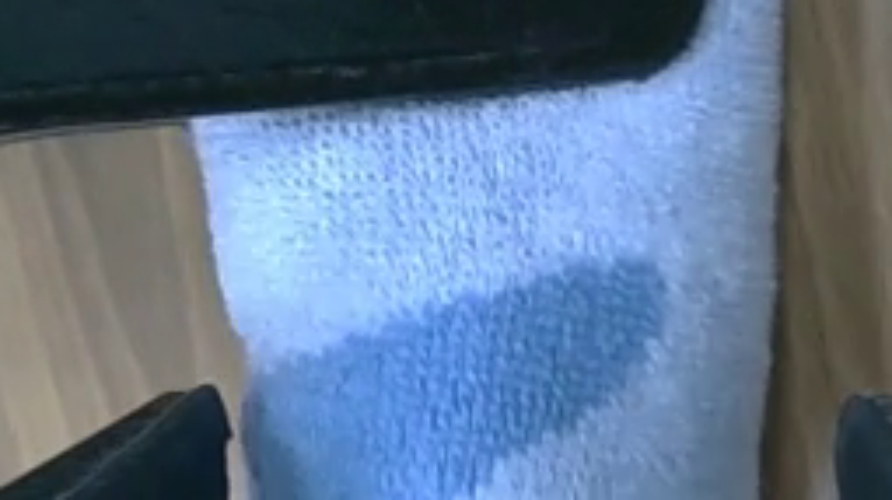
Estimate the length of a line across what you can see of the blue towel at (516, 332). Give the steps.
Actual span ~ 6.0 cm
Edge pixels: (237, 330), (772, 335)
Span in pixels = sqrt((772 - 237)**2 + (335 - 330)**2) = 535 px
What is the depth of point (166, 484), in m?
0.132
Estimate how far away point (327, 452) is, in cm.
14.2
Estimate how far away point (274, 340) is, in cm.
14.4
